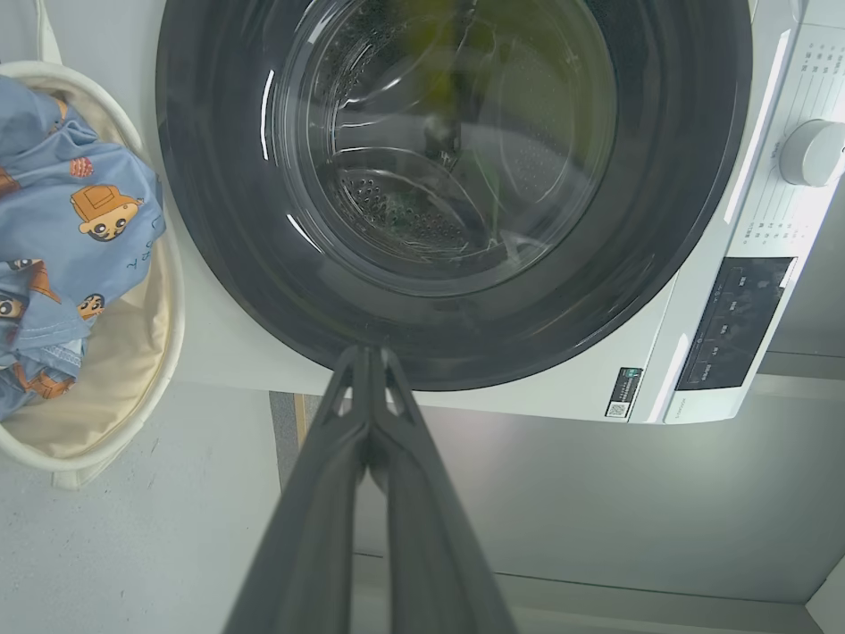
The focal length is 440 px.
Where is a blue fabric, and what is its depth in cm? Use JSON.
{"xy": [47, 221], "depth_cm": 31.7}
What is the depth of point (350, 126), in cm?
44.0
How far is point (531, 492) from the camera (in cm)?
172.4
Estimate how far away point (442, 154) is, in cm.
43.5
